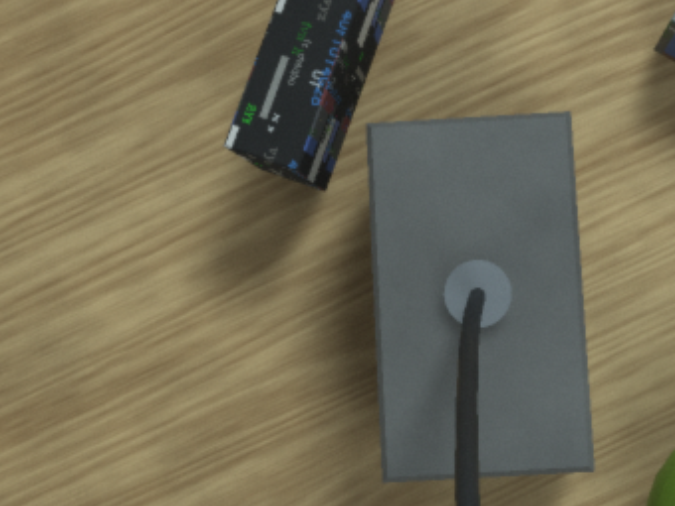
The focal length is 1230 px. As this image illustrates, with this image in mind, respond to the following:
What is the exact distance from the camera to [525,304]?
408 millimetres

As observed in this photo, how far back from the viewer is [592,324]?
49.1cm

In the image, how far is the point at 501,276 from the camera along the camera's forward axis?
0.405 m

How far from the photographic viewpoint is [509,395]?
0.408 metres

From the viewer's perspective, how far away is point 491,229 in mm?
411

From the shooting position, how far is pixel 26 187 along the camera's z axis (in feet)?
1.719

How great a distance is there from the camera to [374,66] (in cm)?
50.8

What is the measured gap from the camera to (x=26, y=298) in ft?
1.711

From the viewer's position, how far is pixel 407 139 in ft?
1.366
